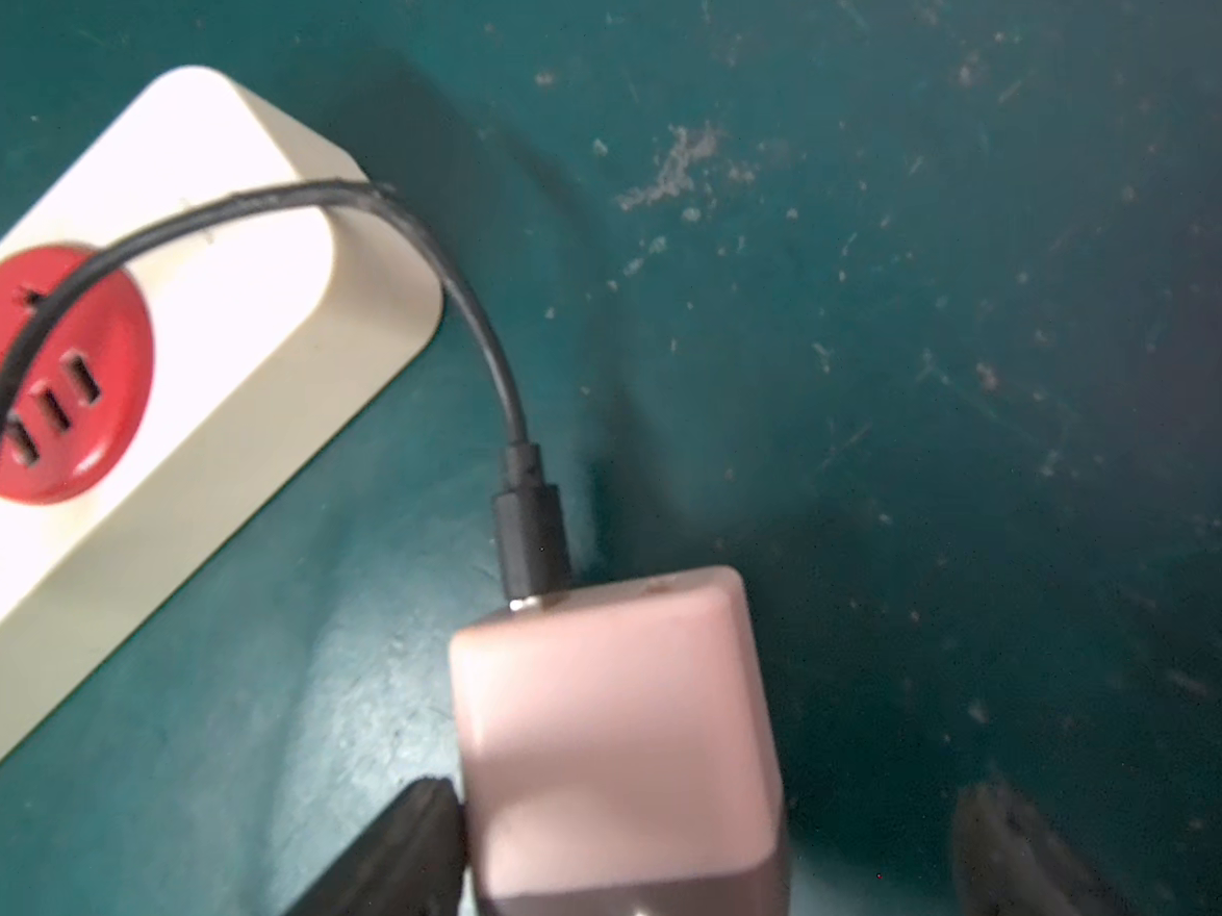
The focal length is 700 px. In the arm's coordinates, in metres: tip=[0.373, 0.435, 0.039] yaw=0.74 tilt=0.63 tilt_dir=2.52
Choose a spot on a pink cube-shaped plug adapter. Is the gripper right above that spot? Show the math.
Pink cube-shaped plug adapter: at (613, 765)
Where the gripper would land: (698, 824)
Offset right in the image ~ -0.008 m
Offset up in the image ~ 0.011 m
Image right, in the arm's axes = (cos(yaw), sin(yaw)) = (cos(0.74), sin(0.74)) = (0.738, 0.674)
Image up, in the arm's axes = (-sin(yaw), cos(yaw)) = (-0.674, 0.738)
Move = offset right * image right + offset up * image up = -0.008 * (0.738, 0.674) + 0.011 * (-0.674, 0.738) = (-0.013, 0.003) m
New position = tip + move = (0.373, 0.435) + (-0.013, 0.003) = (0.360, 0.438) m
Length of the move = sqrt((-0.013)**2 + 0.003**2) = 0.013 m
Lined up (within 0.02 m)? 0.013 < 0.02, so yes
